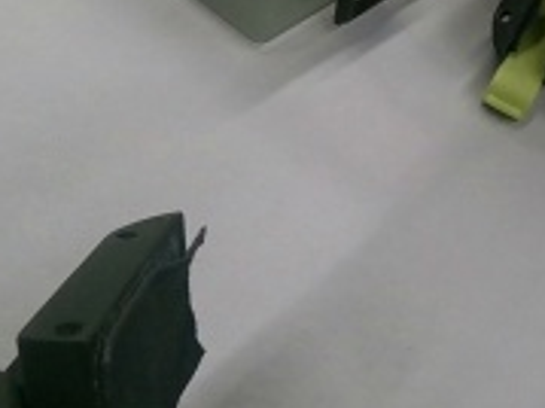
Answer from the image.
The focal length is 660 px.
Operator: distance camera the point at (80, 187)
Answer in m.
Robot: Looks like 0.155 m.
Operator: Tell me the distance from the viewpoint to the point at (287, 296). Answer in m.
Robot: It's roughly 0.146 m from the lens.
Operator: How far into the scene is the point at (461, 357), counting from the camera? Answer in m.
Robot: Depth: 0.144 m.
Operator: Find the distance between the point at (494, 254) and the camera. Answer in m.
Robot: I'd estimate 0.162 m.
